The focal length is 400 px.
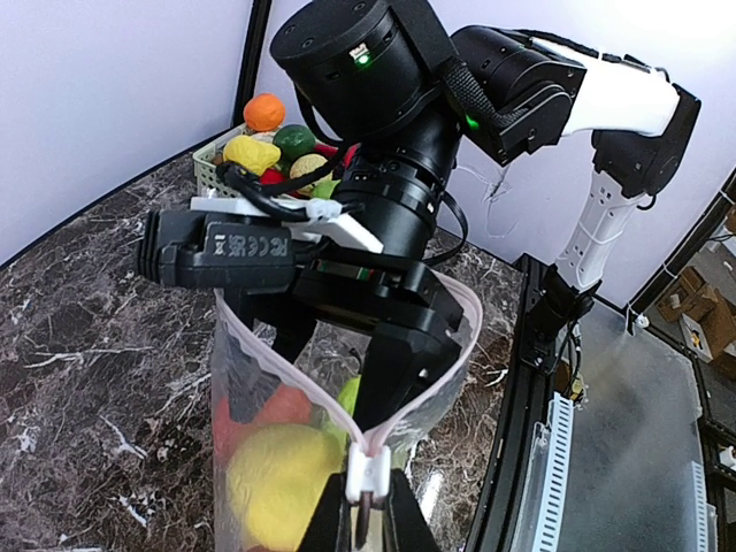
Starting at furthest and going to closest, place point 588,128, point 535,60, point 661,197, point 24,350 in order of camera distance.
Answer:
point 661,197 → point 24,350 → point 588,128 → point 535,60

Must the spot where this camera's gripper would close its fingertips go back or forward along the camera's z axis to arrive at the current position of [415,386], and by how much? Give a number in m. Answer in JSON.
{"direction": "forward", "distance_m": 0.065}

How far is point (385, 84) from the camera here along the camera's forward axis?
154 mm

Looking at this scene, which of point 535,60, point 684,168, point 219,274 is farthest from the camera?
point 684,168

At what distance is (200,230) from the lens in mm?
116

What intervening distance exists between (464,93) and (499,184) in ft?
2.048

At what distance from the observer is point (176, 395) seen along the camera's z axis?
0.392 meters

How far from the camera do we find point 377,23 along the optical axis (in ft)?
0.441

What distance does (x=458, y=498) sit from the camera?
392 millimetres

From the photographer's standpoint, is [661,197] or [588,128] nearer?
[588,128]

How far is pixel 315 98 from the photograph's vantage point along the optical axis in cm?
16.2

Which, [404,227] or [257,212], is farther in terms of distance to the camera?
[404,227]

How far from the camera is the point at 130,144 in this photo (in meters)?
0.602

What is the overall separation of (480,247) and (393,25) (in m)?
0.744

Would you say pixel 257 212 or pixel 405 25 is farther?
pixel 405 25

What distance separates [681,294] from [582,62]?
308.3cm

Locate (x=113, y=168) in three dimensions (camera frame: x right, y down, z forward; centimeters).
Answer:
(-43.3, -19.3, 58.8)

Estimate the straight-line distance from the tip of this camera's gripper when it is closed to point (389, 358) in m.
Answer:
0.059

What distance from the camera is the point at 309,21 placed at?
0.491 feet

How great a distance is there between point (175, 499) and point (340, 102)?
0.370m

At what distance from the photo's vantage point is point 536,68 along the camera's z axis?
0.172 m

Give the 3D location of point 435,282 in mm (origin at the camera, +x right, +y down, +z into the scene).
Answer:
(32, 2, 163)

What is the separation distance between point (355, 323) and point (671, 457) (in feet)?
2.317

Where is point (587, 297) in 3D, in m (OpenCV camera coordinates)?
(0.341, 0.029, 0.521)

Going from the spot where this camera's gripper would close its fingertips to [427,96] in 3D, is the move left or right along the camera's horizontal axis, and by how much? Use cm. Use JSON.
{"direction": "right", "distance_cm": 3.1}

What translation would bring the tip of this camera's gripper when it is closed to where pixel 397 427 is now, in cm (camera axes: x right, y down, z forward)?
(0.8, -1.5, 0.6)

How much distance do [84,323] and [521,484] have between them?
0.581 m
